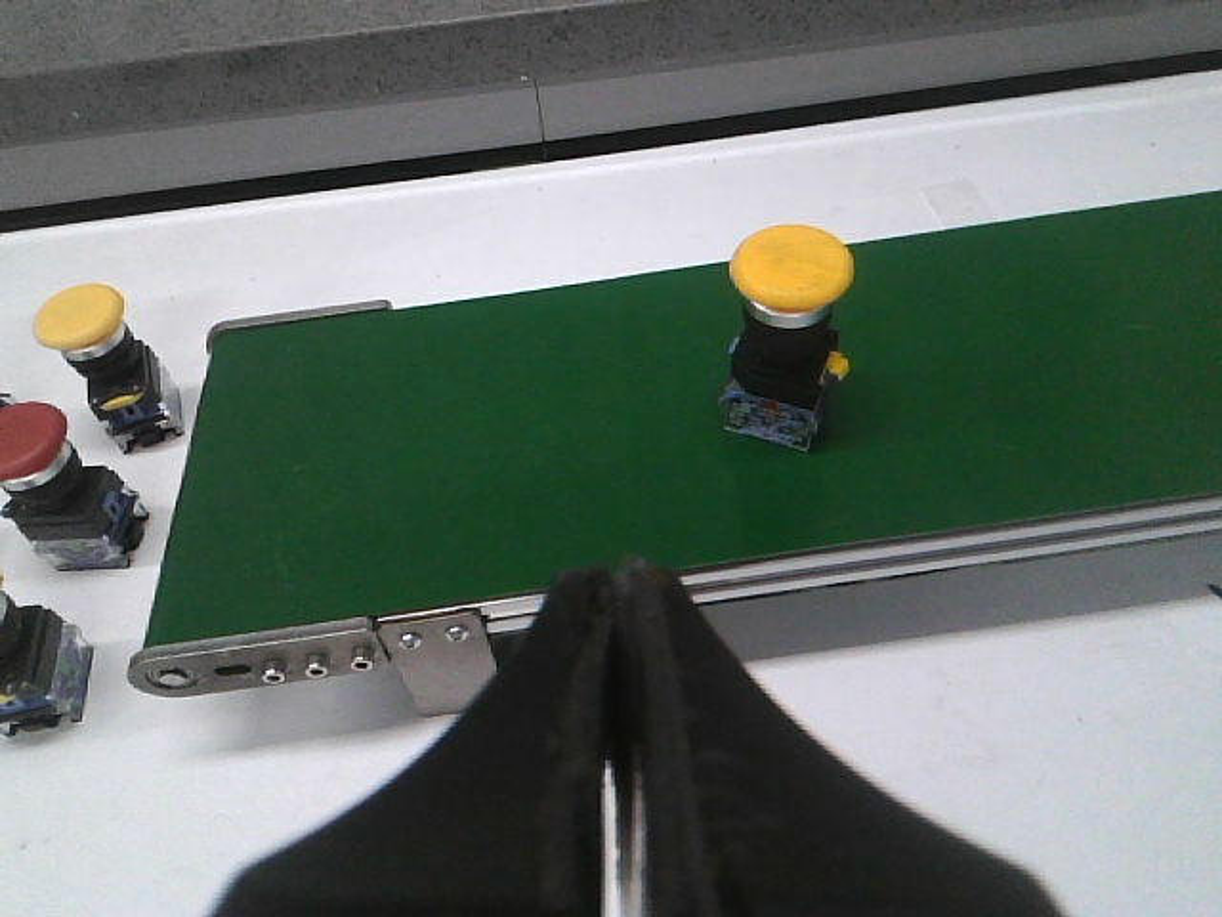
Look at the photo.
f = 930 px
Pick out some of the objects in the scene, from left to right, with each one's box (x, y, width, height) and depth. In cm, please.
1. black yellow-capped bottle: [34, 283, 149, 170], 42.4 cm
2. green metal board: [145, 193, 1077, 455], 35.1 cm
3. black yellow-capped bottle: [720, 225, 133, 226], 30.8 cm

